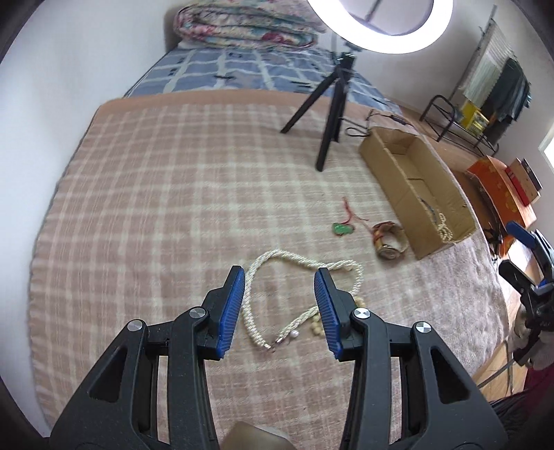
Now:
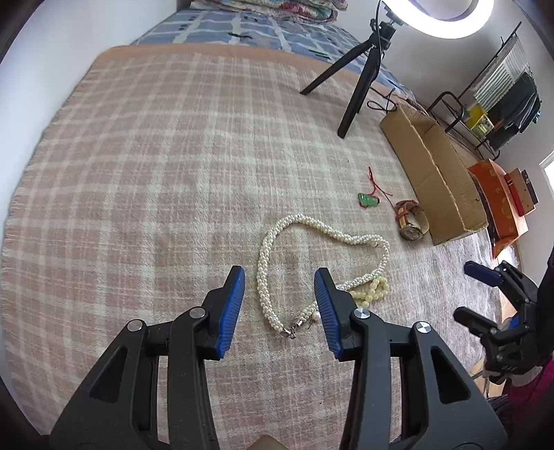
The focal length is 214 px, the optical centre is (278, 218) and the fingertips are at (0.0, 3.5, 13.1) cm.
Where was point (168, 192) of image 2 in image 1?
[168, 239]
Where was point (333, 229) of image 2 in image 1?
[307, 259]
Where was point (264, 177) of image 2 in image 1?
[246, 220]
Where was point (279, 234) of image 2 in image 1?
[260, 268]
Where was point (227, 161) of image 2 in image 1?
[214, 209]
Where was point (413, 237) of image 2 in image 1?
[391, 256]
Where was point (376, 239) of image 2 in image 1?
[350, 264]
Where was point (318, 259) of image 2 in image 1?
[295, 286]
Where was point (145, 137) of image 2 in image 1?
[146, 192]
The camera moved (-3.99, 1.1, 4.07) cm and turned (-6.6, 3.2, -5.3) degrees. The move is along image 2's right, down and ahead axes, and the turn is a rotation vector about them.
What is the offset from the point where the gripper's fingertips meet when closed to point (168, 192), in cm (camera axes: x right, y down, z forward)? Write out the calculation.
Match in image 1: (168, 239)
Lens distortion: too large to triangulate
Depth by eye ~ 18.5 cm
Right of the camera ~ -10.6 cm
Down from the camera ~ -2.5 cm
Offset = (right, down, depth) - fingertips = (-10.6, -2.5, 18.5) - (0.0, 3.5, 13.1) = (-10.6, -6.0, 5.4) cm
Is that point where the fingertips would close? no
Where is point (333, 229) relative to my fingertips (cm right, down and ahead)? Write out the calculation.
Match in image 1: (307, 259)
Lens distortion: small
Corrected for the turn = (307, 259) rotated by (6.6, -3.2, 5.3) degrees = (292, 236)
Shift in x = 292 - 333 = -41 px
Pixels from centre = 292 - 278 = 14 px
Depth = (focal length * move right - pixels from centre * move ahead) / shift = (214 * (-3.99) - 14 * 4.07) / (-41) = (-853.86 - 56.98) / (-41) = -910.84 / (-41) = 22.2 cm
Right of the camera ~ 5.9 cm
Down from the camera ~ 1.1 cm
Offset = (right, down, depth) - fingertips = (5.9, 1.1, 22.2) - (0.0, 3.5, 13.1) = (5.9, -2.4, 9.1) cm
Is that point where the fingertips would close? no
